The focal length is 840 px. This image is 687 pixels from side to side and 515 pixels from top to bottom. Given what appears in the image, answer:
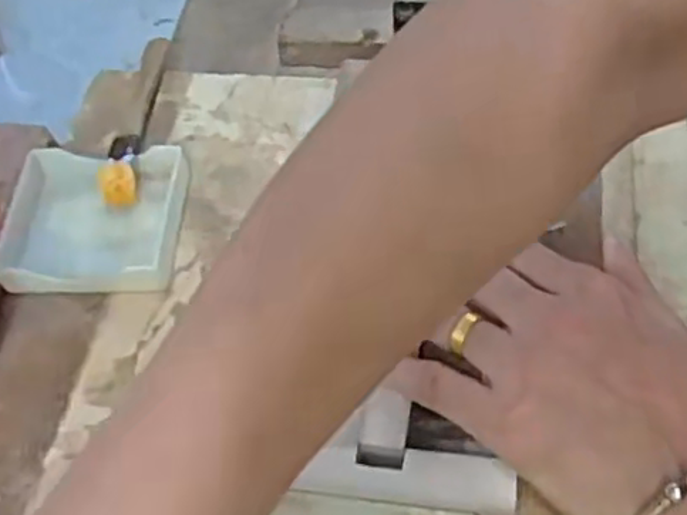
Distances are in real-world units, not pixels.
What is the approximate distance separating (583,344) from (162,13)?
388 mm

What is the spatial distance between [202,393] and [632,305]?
0.175m

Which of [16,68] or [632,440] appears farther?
[16,68]

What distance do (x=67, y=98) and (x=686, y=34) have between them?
0.400 m

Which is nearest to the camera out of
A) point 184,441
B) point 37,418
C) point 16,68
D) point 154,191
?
point 184,441

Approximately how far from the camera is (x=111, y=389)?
13.81 inches

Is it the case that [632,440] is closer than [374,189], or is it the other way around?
[374,189]

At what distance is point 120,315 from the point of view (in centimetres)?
37.0

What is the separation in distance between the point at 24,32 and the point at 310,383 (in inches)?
17.71

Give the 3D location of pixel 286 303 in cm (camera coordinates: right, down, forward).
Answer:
(-1.2, 1.0, 18.4)

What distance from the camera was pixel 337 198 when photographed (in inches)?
7.33

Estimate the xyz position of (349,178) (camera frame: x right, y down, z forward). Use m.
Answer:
(0.001, -0.018, 0.187)

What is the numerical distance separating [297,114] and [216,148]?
4.4 cm

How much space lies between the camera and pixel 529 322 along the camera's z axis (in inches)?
11.42

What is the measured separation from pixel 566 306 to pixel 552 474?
5.8 centimetres

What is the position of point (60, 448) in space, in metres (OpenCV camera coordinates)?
(-0.112, 0.076, 0.338)

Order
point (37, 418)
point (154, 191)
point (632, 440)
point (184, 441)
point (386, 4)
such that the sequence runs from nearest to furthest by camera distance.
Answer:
point (184, 441), point (632, 440), point (37, 418), point (154, 191), point (386, 4)

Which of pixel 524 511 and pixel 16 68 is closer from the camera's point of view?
pixel 524 511

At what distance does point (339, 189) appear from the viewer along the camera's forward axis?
0.613ft

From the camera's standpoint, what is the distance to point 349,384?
7.48 inches

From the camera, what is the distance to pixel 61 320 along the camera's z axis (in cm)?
37.2

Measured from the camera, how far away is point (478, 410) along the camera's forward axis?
0.947ft

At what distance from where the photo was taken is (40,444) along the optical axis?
34.1cm
